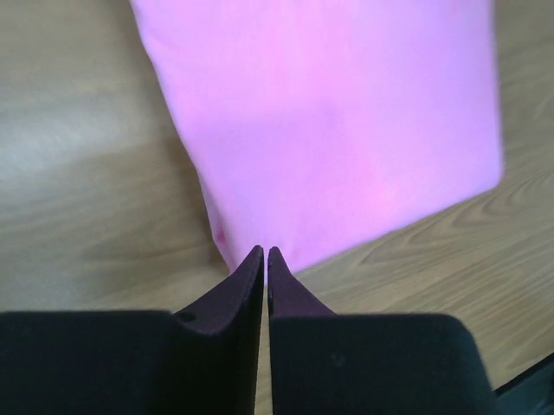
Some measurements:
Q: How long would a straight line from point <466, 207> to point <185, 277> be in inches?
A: 9.1in
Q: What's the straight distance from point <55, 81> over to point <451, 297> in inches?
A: 12.6in
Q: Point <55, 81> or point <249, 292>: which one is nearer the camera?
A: point <249, 292>
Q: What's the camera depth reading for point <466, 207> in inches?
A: 11.1in
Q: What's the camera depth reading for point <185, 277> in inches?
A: 7.9in
